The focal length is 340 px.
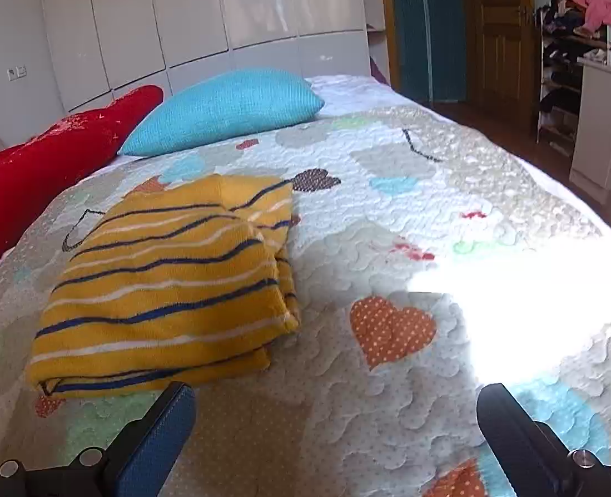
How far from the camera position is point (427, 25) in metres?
2.526

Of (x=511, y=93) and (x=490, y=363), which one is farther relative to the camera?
(x=511, y=93)

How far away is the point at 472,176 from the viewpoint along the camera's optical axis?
0.363 m

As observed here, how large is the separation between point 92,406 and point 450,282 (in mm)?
281

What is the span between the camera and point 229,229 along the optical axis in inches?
8.73

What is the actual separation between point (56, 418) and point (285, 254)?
23.1 centimetres

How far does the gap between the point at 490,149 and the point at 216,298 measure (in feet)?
1.326

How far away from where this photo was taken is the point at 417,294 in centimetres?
23.1

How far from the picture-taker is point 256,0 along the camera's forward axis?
1.664 metres

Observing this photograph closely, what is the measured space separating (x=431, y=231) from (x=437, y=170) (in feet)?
0.449

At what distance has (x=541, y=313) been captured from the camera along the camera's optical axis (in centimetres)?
19.2

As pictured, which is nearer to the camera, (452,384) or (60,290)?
(452,384)

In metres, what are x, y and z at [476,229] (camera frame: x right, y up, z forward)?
(0.152, 0.020, 0.279)

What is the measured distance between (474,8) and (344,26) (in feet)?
4.885

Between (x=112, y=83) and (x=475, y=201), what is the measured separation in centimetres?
241.1

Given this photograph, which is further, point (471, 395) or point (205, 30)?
point (205, 30)

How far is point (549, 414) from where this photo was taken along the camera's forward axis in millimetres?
136

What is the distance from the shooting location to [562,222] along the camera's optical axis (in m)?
0.268

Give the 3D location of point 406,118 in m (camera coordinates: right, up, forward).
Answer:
(0.174, 0.235, 0.559)

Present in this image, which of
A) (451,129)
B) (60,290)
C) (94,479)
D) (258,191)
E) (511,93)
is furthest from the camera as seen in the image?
(511,93)

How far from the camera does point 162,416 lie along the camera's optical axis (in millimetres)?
82

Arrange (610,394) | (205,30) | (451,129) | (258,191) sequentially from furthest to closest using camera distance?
1. (205,30)
2. (451,129)
3. (258,191)
4. (610,394)

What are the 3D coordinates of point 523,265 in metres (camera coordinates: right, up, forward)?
(0.174, -0.010, 0.233)
